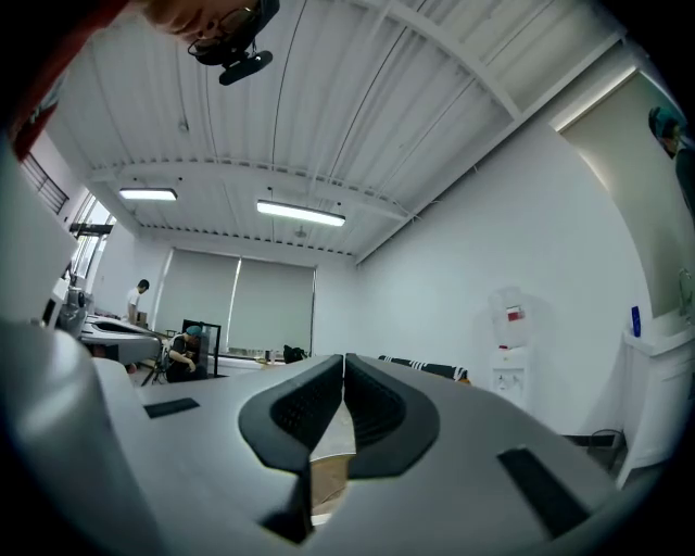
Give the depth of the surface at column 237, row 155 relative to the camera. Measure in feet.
4.7 feet

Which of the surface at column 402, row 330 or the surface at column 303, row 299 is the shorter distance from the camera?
The surface at column 402, row 330

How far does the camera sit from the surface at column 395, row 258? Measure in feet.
8.9 feet

